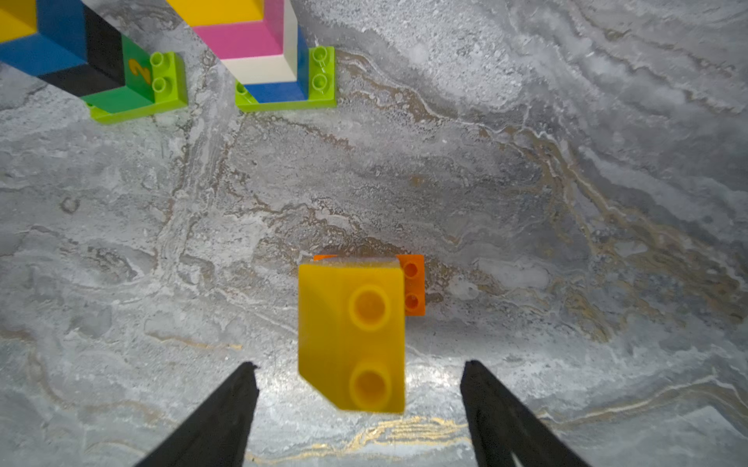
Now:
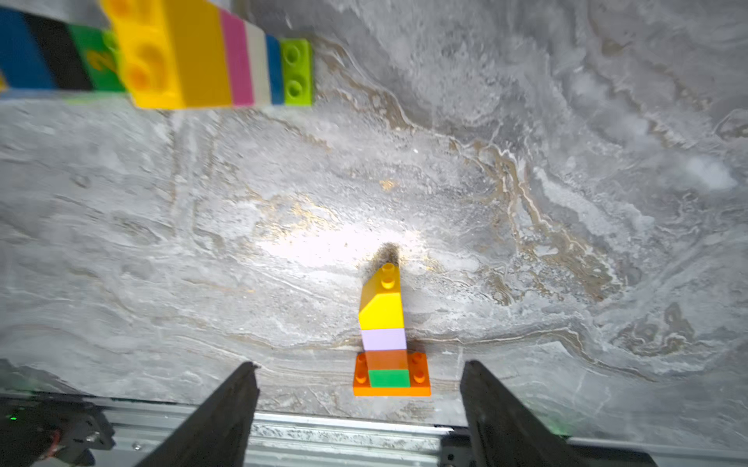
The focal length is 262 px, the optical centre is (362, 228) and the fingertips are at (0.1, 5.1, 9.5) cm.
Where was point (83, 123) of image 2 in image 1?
[98, 144]
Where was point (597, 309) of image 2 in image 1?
[743, 338]
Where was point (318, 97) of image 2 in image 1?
[340, 100]
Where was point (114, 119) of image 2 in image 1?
[132, 137]
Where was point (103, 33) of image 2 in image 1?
[147, 53]
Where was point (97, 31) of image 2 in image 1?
[142, 50]
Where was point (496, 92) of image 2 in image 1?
[517, 80]
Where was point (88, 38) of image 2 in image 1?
[134, 51]
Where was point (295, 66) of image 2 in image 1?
[322, 63]
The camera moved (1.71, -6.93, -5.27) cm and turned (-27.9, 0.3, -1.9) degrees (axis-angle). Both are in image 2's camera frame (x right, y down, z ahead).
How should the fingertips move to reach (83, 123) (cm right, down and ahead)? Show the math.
Match in image 1: (98, 144)
Lens distortion: small
With the camera's turn undone = (98, 144) rotated by (27.9, -0.3, 1.9) degrees = (1, -56)
Parallax in y = -56 - 123 = -179 px
Pixels from centre = -56 - 228 = -284 px
Depth = (focal length * move down - pixels from centre * move ahead) / parallax = (262 * (-6.93) - (-284) * (-5.27)) / (-179) = (-1815.66 - 1496.68) / (-179) = -3312.34 / (-179) = 18.5 cm
Right of the camera ≈ -19.8 cm
Down from the camera ≈ -6.9 cm
From the fingertips = (right, down, depth) - fingertips = (-19.8, -6.9, 18.5) - (0.1, 5.1, 9.5) = (-19.9, -12.0, 9.0) cm
Would the fingertips close on that exact spot? no
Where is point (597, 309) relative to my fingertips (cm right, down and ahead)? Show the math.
Match in image 1: (743, 338)
Lens distortion: small
With the camera's turn undone = (743, 338) rotated by (27.9, -0.3, 1.9) degrees = (706, 215)
Parallax in x = 706 - 597 = 109 px
Pixels from centre = 706 - 362 = 344 px
Depth = (focal length * move right - pixels from centre * move ahead) / parallax = (262 * 1.71 - 344 * (-5.27)) / 109 = (448.02 - (-1812.88)) / 109 = 2260.9 / 109 = 20.7 cm
Right of the camera ≈ 18.7 cm
Down from the camera ≈ 6.0 cm
From the fingertips = (right, down, depth) - fingertips = (18.7, 6.0, 20.7) - (0.1, 5.1, 9.5) = (18.6, 0.9, 11.2) cm
Would the fingertips close on that exact spot? no
